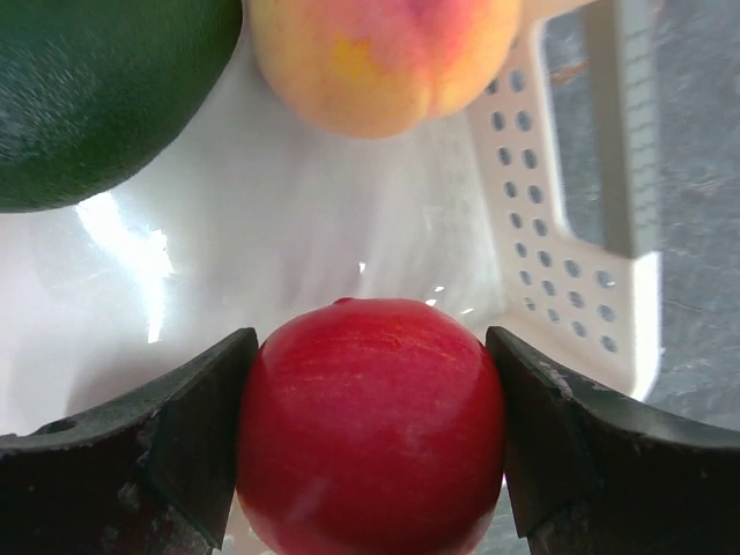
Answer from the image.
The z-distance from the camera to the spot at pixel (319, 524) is 9.2 cm.
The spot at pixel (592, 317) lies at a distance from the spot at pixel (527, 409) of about 9.4 cm.
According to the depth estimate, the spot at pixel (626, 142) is 13.4 cm from the camera.
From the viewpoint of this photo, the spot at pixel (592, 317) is 18.2 cm away.
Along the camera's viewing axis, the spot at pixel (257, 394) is 10.7 cm out.
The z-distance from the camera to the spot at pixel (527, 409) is 10.5 cm.
